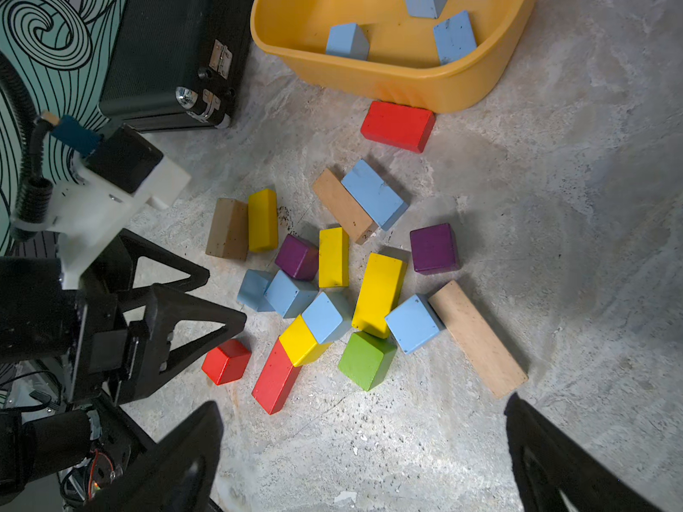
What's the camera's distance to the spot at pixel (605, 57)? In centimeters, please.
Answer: Close to 19.2 centimeters.
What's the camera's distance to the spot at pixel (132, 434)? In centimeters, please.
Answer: Close to 37.4 centimeters.
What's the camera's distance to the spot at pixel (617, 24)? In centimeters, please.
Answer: Close to 19.1 centimeters.
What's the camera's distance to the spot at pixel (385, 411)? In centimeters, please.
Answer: Close to 23.2 centimeters.
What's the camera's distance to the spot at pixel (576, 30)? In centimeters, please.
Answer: Close to 20.2 centimeters.
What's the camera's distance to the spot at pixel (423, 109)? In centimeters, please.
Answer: Close to 23.5 centimeters.
